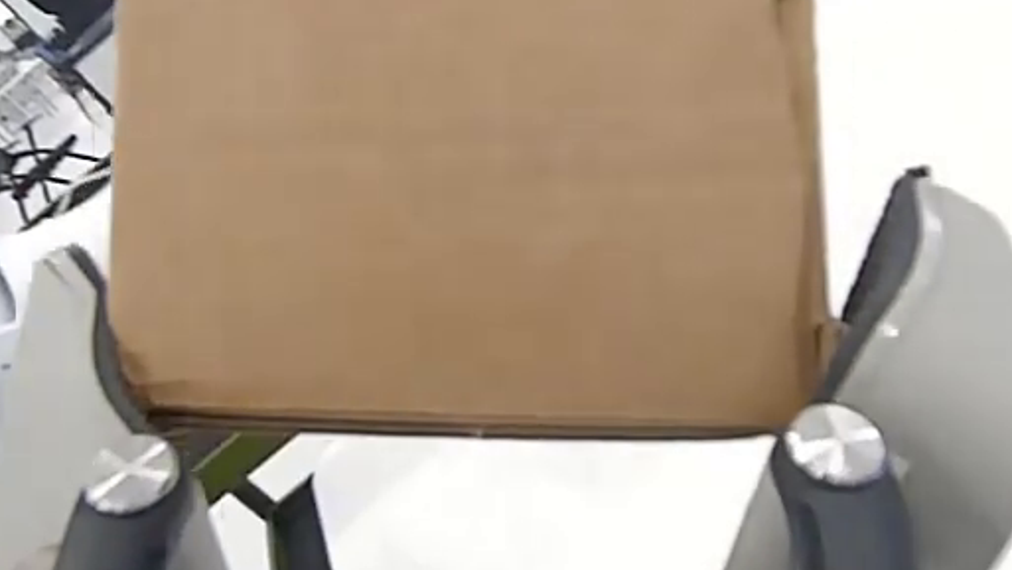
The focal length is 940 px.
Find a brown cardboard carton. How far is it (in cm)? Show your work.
Pixel: (464, 71)
Opposite edges: (117, 82), (817, 62)
Apparent size = sqrt((817 - 117)**2 + (82 - 62)**2) = 700 px
Physical size ~ 7.9 cm
Depth = focal length * physical size / apparent size = 940 * 7.9 / 700 = 10.6 cm
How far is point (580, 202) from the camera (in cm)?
10.0
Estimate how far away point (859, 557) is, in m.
0.072
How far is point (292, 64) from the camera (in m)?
0.105
